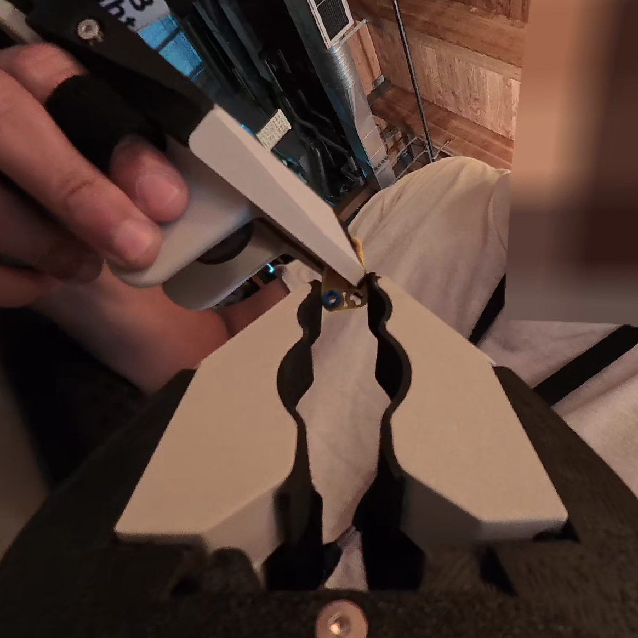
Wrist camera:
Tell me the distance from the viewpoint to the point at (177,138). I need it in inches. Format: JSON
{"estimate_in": 5.0}

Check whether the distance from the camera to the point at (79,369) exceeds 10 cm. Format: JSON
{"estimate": true}

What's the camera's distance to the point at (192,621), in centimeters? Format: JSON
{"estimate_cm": 5.1}

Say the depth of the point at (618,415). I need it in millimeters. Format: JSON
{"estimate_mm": 250}

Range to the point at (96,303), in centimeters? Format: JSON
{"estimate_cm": 30.6}

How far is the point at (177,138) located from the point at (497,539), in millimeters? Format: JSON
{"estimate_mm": 124}

